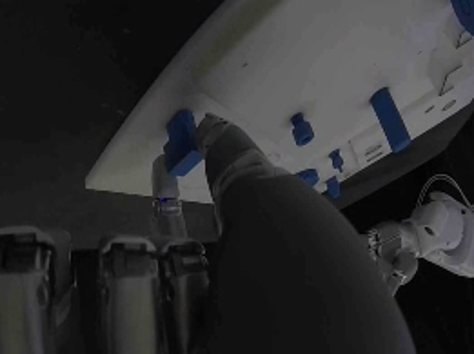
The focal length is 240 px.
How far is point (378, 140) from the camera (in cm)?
25.8
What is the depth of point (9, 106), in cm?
9.2
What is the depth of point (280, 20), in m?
0.085
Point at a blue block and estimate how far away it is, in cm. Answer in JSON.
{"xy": [396, 131], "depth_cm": 14.3}
